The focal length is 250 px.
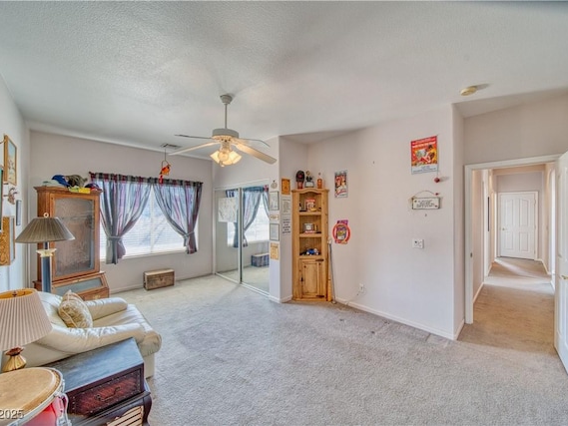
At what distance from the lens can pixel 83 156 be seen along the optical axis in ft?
13.8

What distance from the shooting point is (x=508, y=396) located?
1.97m

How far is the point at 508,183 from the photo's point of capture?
727cm

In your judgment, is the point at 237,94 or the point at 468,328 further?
the point at 468,328

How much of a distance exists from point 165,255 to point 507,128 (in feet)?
18.8

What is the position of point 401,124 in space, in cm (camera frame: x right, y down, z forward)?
(151, -114, 324)

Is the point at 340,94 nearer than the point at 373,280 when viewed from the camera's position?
Yes

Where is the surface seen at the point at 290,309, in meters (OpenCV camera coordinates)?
(0.10, 1.43, 3.76)

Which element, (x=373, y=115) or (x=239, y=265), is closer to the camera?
(x=373, y=115)

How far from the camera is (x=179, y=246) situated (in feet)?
17.6

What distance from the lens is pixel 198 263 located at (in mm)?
5593

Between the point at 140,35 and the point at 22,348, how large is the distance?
80.4 inches

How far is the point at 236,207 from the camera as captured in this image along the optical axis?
5.08 meters

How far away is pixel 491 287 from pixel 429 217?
301cm

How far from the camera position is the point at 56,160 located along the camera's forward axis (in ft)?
13.1

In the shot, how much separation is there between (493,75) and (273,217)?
3084 mm

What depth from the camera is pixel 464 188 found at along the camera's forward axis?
3140 millimetres

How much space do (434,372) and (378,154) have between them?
100 inches

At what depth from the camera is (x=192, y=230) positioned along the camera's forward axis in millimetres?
5371

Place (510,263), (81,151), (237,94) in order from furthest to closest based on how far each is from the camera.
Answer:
(510,263) → (81,151) → (237,94)

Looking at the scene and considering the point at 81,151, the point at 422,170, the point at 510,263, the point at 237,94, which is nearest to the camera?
the point at 237,94

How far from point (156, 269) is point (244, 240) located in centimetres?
180

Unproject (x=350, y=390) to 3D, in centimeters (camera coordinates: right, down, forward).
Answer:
(55, 145, 207)
